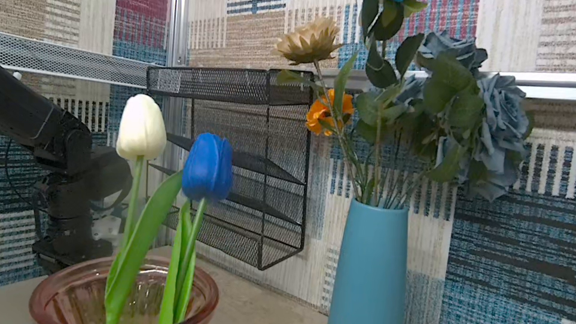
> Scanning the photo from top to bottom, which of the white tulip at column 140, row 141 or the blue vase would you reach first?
The white tulip
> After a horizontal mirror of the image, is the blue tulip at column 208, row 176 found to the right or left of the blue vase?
Right
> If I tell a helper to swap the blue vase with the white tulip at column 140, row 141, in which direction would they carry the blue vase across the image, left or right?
Left
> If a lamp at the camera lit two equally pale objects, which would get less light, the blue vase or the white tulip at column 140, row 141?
The blue vase
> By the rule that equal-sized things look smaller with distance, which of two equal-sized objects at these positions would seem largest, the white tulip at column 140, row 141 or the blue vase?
The white tulip
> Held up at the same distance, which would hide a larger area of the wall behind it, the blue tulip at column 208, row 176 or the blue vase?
The blue vase
